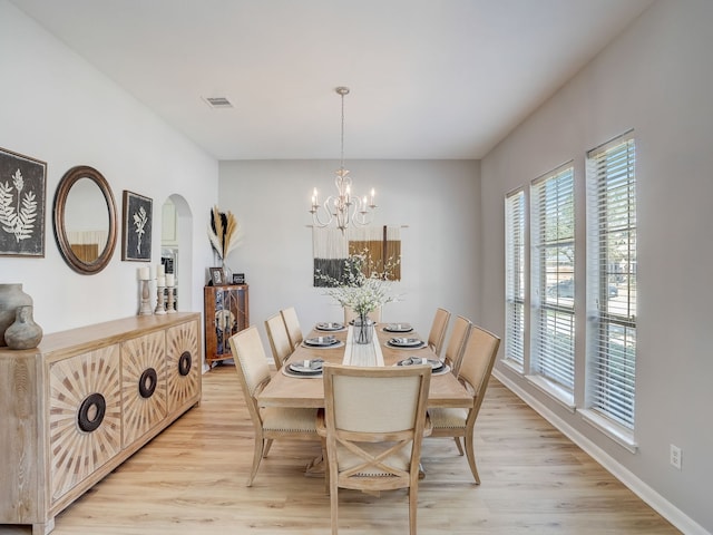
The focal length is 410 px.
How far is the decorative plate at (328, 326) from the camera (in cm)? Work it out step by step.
Edge pixels: (314, 327), (344, 327)
Real size ≈ 28.7 cm
Size in the image = 344 - 314 = 30 px
Depth = focal length × real size / size in the image = 410 × 28.7 / 30 = 392.2 cm
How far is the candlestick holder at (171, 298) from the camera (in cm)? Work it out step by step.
Edge pixels: (170, 286), (171, 313)
Real size ≈ 25.8 cm
Size in the image = √((171 - 170)² + (313 - 286)²) = 27 px
Depth = focal length × real size / size in the image = 410 × 25.8 / 27 = 391.8 cm
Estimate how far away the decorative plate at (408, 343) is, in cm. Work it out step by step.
Edge pixels: (387, 342), (424, 342)
Real size ≈ 29.1 cm
Size in the image = 424 - 387 = 37 px
Depth = focal length × real size / size in the image = 410 × 29.1 / 37 = 322.5 cm
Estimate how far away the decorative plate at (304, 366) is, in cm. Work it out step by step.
Edge pixels: (285, 369), (322, 367)
Real size ≈ 22.3 cm
Size in the image = √((322 - 285)² + (369 - 367)²) = 37 px
Depth = focal length × real size / size in the image = 410 × 22.3 / 37 = 247.1 cm
